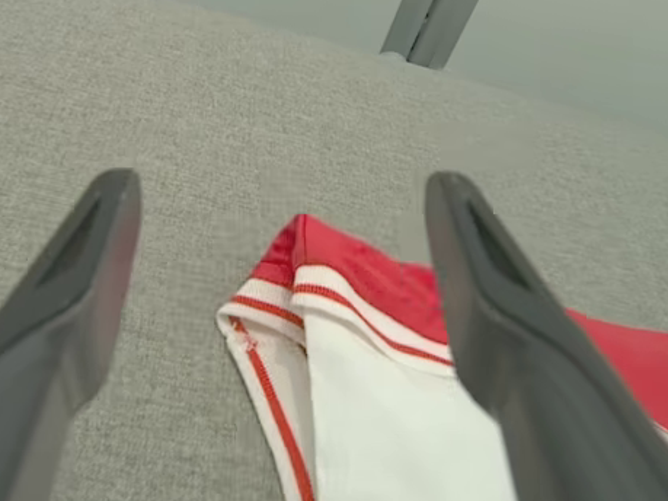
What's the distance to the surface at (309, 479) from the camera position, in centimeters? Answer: approximately 20.8 cm
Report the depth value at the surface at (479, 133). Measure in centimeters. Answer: approximately 39.0 cm
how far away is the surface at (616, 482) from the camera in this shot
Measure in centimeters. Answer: approximately 6.8 cm
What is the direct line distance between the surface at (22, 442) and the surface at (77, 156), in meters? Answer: approximately 0.213 m
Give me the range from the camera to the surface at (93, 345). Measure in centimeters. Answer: approximately 8.3 cm
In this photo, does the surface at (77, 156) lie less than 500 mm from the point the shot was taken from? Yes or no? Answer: yes
